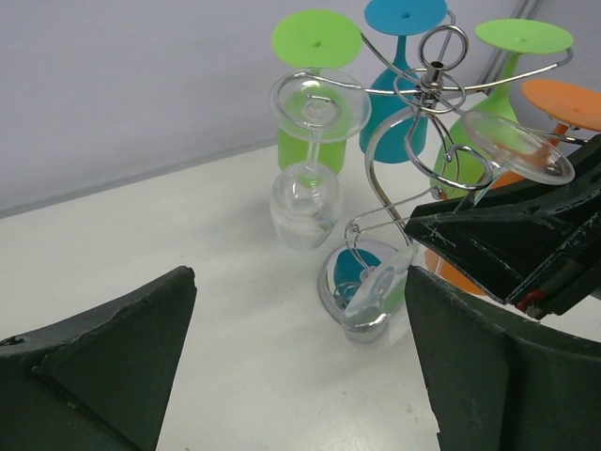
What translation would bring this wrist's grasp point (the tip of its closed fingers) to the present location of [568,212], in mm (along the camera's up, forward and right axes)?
(27, 46, 144)

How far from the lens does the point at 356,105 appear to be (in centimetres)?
25.6

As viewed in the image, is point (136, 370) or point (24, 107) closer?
point (136, 370)

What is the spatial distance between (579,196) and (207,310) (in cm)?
44.4

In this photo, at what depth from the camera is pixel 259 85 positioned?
0.635 meters

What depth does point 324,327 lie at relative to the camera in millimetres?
506

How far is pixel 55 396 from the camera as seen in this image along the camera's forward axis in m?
0.066

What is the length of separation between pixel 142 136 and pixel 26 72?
174 millimetres

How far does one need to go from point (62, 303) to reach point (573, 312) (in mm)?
734

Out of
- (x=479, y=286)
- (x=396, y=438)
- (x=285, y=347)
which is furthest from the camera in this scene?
(x=285, y=347)

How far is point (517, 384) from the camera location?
0.071 metres

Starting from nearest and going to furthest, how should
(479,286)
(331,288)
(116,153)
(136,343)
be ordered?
1. (136,343)
2. (479,286)
3. (331,288)
4. (116,153)

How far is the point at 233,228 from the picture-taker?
59.2 centimetres

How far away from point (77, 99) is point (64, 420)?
575mm

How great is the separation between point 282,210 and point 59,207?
0.464 m

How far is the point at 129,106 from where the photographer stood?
564mm

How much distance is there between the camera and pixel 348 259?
21.65 inches

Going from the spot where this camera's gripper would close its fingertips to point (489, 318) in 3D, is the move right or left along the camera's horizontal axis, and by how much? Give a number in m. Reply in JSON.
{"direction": "right", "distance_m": 0.046}

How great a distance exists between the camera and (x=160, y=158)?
0.661 meters

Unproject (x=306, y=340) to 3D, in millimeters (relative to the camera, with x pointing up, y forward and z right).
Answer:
(-149, 494, 8)

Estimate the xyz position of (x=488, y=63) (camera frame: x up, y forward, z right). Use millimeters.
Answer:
(382, 840, 433)

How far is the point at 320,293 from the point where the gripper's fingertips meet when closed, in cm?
38.9

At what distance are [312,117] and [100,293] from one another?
0.430 metres

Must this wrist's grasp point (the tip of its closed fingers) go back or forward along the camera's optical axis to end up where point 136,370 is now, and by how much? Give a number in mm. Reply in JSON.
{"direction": "back", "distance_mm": 52}

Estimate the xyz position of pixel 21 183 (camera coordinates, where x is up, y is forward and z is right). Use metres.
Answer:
(0.073, 0.584, -0.449)

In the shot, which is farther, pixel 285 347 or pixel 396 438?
pixel 285 347

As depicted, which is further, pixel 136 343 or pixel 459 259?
pixel 459 259
